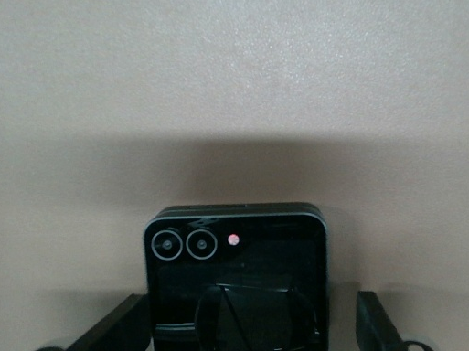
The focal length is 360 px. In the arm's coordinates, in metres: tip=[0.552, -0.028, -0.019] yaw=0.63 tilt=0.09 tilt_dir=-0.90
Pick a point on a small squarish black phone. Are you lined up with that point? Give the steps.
Small squarish black phone: pixel (236, 285)
Where the gripper would land: (253, 298)
Offset right in the image ≈ -0.004 m
Offset up in the image ≈ 0.022 m
Image right, in the arm's axes = (cos(yaw), sin(yaw)) = (cos(0.63), sin(0.63)) = (0.808, 0.589)
Image up, in the arm's axes = (-sin(yaw), cos(yaw)) = (-0.589, 0.808)
Move = offset right · image right + offset up · image up = -0.004 · (0.808, 0.589) + 0.022 · (-0.589, 0.808) = (-0.016, 0.015) m
Target = tip + move = (0.552, -0.028) + (-0.016, 0.015) = (0.536, -0.013) m
Length of the move = √((-0.016)² + 0.015²) = 0.022 m
Lined up (within 0.02 m)? 0.022 ≥ 0.02, so no
